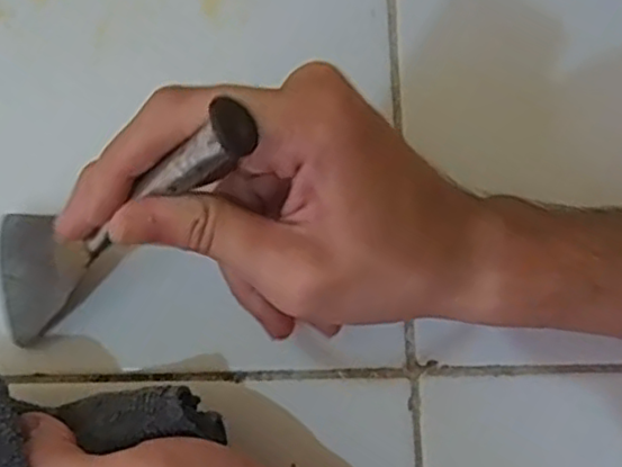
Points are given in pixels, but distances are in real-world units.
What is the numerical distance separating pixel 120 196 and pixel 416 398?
0.142 meters

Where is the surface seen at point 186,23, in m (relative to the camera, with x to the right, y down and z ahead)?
(-0.055, -0.093, 0.320)

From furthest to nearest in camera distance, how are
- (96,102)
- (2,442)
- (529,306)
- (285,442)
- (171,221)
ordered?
(96,102) → (285,442) → (529,306) → (171,221) → (2,442)

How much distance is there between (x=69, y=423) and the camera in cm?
22.7

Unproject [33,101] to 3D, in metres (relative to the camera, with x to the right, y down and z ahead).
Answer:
(-0.119, -0.056, 0.307)

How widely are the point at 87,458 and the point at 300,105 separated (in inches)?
4.69

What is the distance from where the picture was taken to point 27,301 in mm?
277

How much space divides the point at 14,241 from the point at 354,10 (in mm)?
176

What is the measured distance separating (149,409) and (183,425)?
0.47 inches

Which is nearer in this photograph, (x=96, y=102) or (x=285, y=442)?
(x=285, y=442)

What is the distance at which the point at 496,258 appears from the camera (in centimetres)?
24.3

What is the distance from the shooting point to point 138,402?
8.82 inches

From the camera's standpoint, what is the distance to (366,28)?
1.065ft

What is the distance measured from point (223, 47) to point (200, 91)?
0.106 metres

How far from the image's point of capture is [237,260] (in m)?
0.227

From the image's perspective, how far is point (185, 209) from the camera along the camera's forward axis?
0.737 ft

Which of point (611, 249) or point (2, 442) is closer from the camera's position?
point (2, 442)

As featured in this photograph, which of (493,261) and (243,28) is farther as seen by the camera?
(243,28)

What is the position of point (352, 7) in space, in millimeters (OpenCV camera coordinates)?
(18, -101, 326)

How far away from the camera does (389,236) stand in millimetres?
223

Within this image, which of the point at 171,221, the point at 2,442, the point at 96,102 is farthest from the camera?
the point at 96,102

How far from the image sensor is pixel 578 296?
9.63 inches
